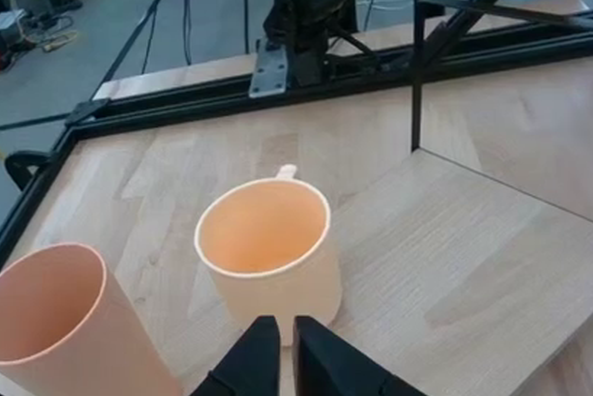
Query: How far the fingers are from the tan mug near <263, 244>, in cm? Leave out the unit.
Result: 23.3
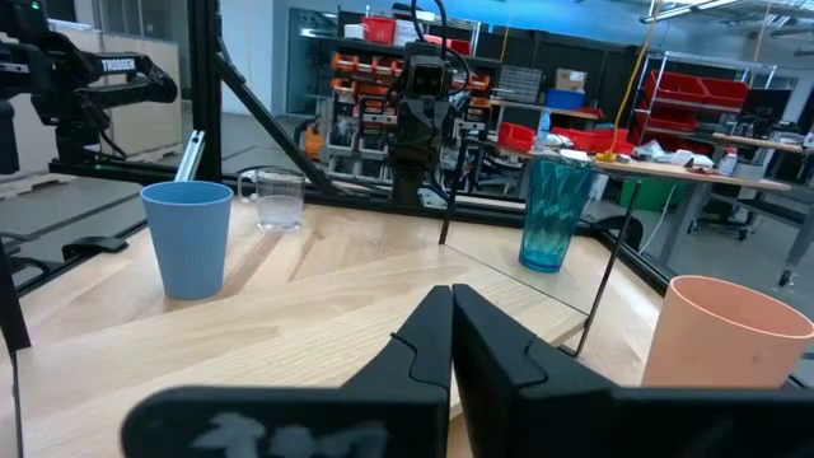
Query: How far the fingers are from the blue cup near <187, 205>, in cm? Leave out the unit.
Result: 33.7
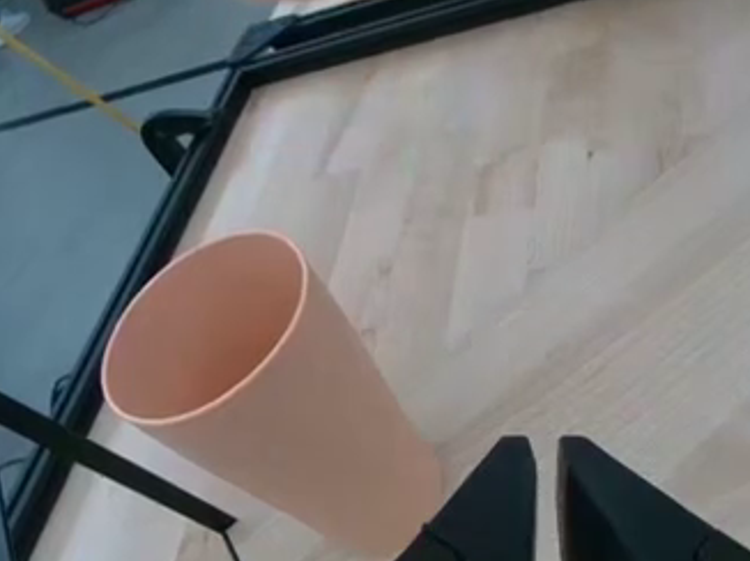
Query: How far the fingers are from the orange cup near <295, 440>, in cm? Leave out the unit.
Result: 14.7
